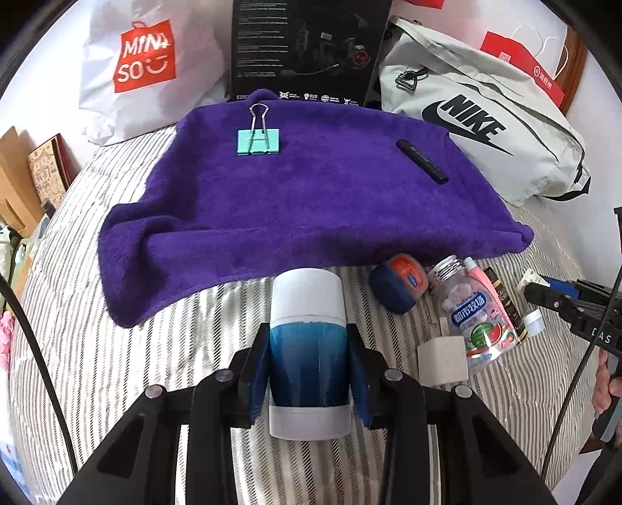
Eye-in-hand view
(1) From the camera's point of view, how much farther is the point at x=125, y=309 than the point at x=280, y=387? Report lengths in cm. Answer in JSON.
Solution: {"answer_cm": 2.4}
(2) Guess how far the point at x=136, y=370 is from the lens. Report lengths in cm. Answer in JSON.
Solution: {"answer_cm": 11.2}
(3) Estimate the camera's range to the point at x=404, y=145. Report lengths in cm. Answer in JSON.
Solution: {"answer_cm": 25.0}
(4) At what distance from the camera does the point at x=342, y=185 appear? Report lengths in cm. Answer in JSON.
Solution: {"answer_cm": 20.5}
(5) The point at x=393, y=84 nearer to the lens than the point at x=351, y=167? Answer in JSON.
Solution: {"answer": false}
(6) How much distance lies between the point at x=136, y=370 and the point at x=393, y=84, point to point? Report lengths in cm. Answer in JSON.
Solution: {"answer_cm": 45.0}
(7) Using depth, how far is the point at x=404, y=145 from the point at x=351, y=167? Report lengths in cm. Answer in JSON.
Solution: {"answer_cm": 9.6}
